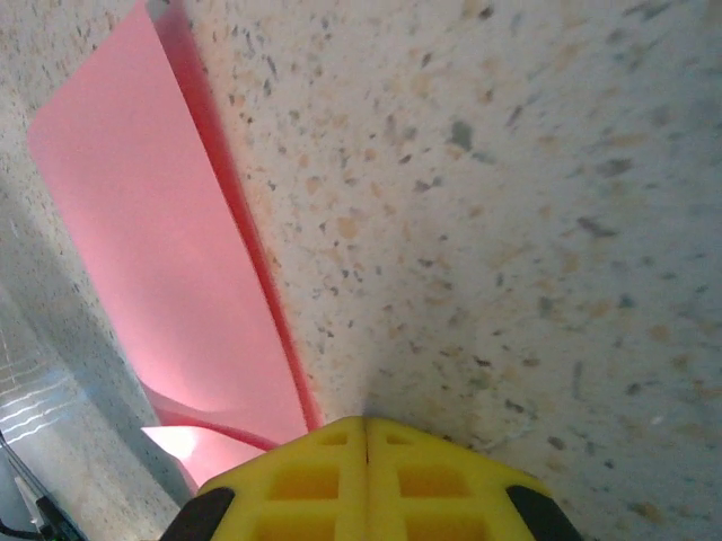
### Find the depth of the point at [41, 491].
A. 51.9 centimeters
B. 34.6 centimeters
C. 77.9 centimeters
A

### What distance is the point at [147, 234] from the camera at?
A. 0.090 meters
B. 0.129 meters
B

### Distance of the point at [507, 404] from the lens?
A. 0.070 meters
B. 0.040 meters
A

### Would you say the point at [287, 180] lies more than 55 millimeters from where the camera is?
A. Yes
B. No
A

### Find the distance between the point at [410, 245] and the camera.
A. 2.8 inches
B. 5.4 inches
A

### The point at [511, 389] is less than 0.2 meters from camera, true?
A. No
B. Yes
B

